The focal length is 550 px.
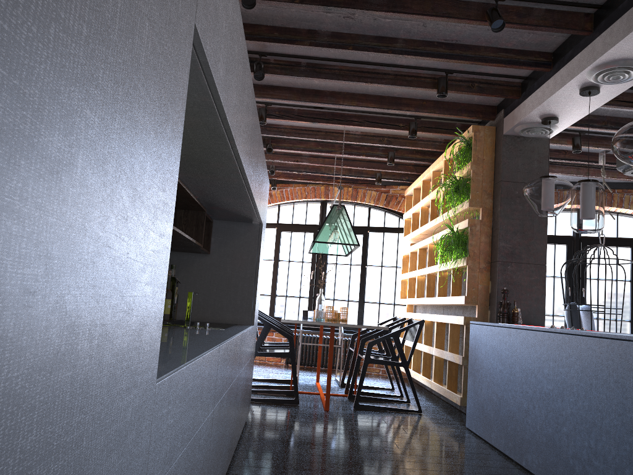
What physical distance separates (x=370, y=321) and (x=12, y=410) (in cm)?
4484

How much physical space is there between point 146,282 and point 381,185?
7065mm

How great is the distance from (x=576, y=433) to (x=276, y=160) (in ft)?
15.9

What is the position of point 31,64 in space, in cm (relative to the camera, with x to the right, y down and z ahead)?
(-25, -15, 47)

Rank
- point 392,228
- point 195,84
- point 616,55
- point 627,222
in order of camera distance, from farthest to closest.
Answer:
point 627,222, point 392,228, point 616,55, point 195,84

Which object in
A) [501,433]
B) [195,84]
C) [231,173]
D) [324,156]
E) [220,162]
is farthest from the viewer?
[324,156]

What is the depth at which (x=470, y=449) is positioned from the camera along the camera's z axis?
3.65 m

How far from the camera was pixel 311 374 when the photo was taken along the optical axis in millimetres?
6987

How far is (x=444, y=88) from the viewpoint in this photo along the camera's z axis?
13.6 feet

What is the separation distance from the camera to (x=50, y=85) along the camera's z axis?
51cm

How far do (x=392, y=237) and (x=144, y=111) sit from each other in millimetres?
44978

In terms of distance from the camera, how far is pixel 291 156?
6.78m

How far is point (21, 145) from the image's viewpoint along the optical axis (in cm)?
47

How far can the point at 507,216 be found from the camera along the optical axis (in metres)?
4.53

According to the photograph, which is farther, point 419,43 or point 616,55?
point 419,43

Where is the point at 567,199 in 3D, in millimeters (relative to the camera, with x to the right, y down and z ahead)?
(1835, -304, 4003)

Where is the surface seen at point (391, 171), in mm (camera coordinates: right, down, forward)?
(937, -874, 6842)

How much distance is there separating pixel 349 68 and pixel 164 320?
2338 mm

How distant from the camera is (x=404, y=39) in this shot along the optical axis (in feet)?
12.3

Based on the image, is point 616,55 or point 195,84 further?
point 616,55

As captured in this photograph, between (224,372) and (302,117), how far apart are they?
3.51 m

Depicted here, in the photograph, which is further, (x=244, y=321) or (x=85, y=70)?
(x=244, y=321)

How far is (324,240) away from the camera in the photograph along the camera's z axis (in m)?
5.21
